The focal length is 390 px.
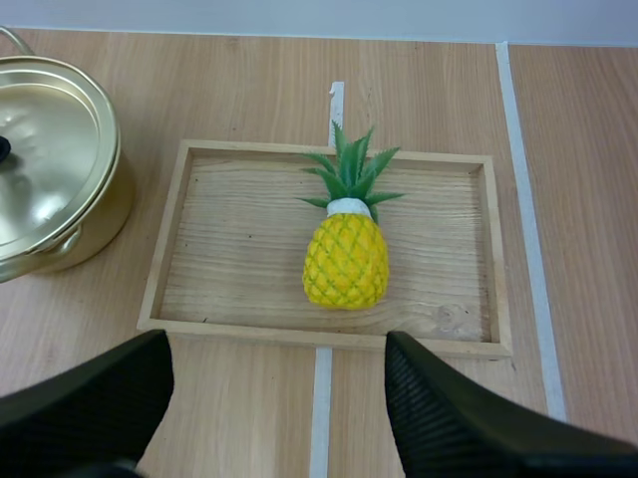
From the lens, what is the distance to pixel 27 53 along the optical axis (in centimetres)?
29.7

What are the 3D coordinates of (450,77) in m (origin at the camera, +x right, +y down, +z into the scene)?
(0.125, -0.162, 0.375)

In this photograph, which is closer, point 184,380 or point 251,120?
point 184,380

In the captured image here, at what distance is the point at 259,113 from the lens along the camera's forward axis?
36.3cm

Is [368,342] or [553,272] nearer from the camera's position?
[368,342]

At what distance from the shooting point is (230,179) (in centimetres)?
32.7

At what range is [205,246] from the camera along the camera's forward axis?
306 millimetres

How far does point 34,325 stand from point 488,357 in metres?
0.340

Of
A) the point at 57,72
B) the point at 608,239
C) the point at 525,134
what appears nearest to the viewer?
the point at 57,72

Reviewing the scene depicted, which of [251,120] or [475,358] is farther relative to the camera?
[251,120]

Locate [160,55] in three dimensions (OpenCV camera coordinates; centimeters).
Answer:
(-16.4, -19.2, 39.0)

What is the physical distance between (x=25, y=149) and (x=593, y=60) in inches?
19.71

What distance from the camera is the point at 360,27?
38.4 centimetres

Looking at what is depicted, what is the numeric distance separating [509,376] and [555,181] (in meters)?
0.173

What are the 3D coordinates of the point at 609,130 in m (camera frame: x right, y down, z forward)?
(0.263, -0.103, 0.349)

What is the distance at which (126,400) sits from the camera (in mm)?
91

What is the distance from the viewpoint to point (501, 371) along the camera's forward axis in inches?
10.94

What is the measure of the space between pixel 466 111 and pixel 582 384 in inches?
9.72

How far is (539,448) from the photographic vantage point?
5.4 cm

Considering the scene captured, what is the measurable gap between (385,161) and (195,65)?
238 millimetres

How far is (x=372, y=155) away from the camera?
31.8 centimetres

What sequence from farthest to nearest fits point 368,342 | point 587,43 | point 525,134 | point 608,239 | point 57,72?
point 587,43 > point 525,134 > point 608,239 > point 57,72 > point 368,342

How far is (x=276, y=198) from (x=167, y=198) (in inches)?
3.38
